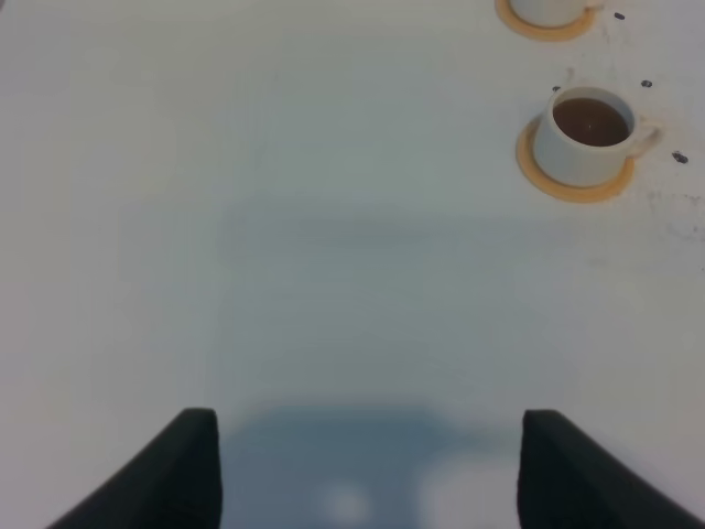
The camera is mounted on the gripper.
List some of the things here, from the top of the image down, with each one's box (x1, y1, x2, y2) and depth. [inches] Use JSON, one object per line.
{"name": "round wooden coaster", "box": [496, 0, 596, 42], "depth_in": 18.7}
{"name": "white coffee cup", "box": [533, 87, 663, 187], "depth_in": 15.1}
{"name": "round wooden coaster", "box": [517, 118, 634, 204], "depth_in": 16.2}

